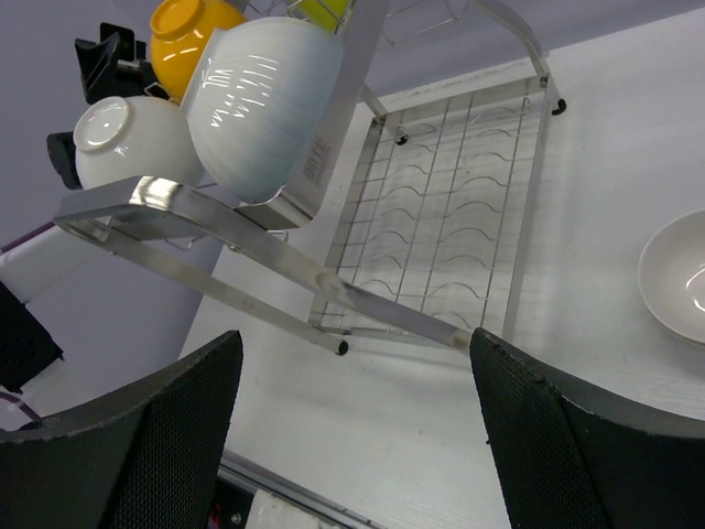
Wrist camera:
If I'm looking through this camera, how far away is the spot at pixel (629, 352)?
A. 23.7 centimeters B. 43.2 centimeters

B.

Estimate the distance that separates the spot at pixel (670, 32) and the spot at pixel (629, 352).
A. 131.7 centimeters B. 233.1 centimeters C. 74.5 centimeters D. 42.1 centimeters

D.

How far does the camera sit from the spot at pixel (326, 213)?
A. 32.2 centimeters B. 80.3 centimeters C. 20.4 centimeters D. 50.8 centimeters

B.

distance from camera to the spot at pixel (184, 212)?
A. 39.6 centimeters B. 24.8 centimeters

B.

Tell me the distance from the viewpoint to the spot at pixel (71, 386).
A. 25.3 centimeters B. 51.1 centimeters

B.

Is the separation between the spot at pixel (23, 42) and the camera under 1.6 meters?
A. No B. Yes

B.

